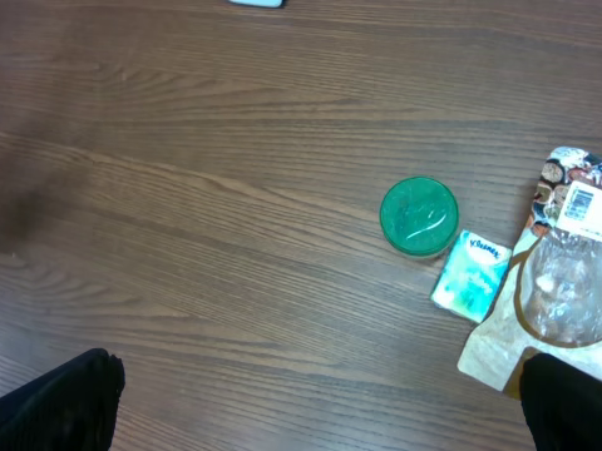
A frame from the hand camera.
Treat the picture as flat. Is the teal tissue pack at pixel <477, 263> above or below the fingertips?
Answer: Above.
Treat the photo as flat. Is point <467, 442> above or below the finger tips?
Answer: Below.
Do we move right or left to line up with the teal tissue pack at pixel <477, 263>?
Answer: Right.
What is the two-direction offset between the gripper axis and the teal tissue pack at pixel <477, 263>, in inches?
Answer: Right 5 inches, down 5 inches.
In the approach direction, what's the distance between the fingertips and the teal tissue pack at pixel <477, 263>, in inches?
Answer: 10 inches.
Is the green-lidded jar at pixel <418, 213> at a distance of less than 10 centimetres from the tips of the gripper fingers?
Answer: No.
